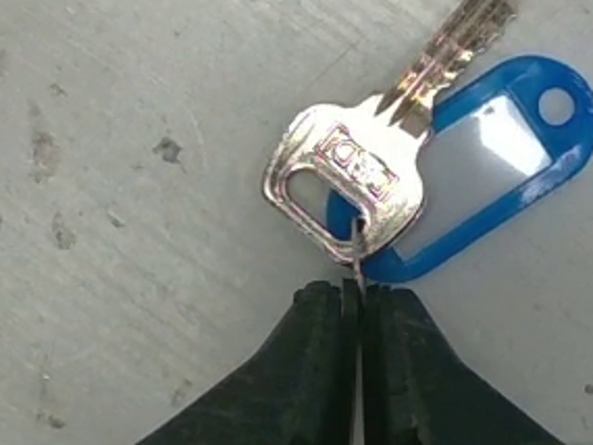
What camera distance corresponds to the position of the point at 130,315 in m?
0.154

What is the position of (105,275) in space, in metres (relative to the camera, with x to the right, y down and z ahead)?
(-0.031, 0.009, 0.153)

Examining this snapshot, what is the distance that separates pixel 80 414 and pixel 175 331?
0.071 ft

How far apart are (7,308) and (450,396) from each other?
8.8 centimetres

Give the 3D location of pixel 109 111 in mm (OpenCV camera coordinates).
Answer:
(-30, -18, 149)

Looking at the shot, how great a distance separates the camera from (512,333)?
0.151 metres

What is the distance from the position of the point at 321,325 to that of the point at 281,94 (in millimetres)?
43

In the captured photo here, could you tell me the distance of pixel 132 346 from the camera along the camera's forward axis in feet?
0.508

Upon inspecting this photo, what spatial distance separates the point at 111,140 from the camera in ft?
0.492

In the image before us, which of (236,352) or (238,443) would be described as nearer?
(238,443)

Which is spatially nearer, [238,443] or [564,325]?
[238,443]

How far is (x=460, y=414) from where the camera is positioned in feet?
0.289

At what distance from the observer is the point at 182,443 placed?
0.271 ft

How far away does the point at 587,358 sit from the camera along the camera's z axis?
0.151 m

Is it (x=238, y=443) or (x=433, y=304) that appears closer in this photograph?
(x=238, y=443)

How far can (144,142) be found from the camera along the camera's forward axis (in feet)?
0.491

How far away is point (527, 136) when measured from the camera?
146mm

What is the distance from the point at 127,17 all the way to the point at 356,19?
3.7 cm

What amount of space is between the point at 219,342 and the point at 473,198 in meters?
0.049

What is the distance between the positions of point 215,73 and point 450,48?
0.038 metres

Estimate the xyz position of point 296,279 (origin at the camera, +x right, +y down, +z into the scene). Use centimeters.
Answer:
(0.0, 0.9, 15.2)
